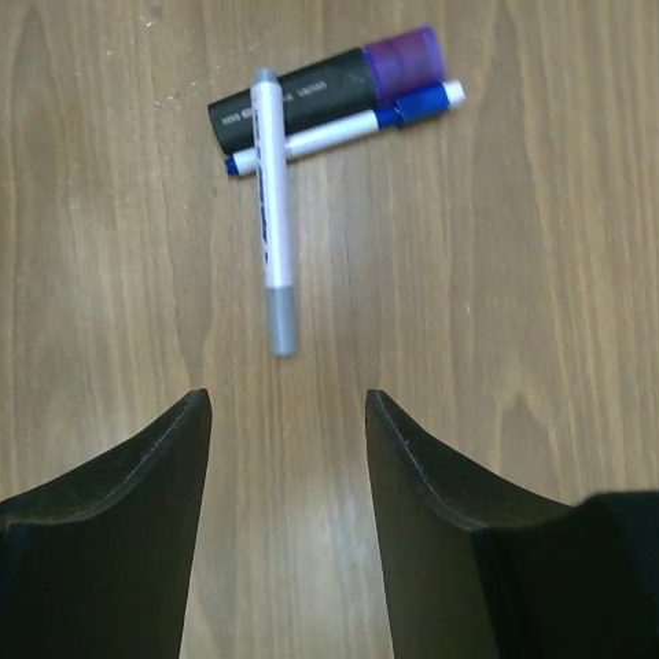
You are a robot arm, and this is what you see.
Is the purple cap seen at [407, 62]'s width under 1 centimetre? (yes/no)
no
